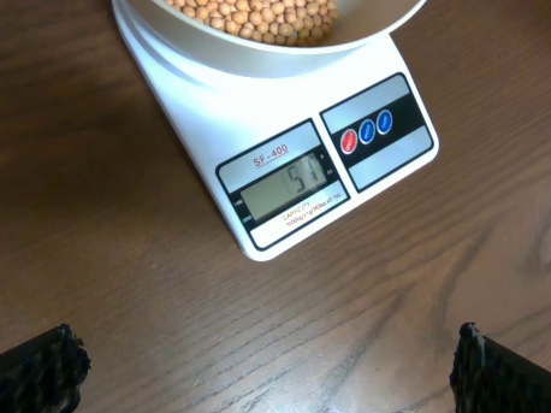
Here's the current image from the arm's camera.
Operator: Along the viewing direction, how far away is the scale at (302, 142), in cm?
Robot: 23.2 centimeters
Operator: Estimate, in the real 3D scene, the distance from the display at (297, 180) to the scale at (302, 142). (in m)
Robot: 0.022 meters
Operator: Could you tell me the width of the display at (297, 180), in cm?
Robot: 2.0 centimeters
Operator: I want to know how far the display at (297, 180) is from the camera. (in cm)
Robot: 23.1 centimeters
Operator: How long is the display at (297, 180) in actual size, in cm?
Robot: 5.1 centimeters
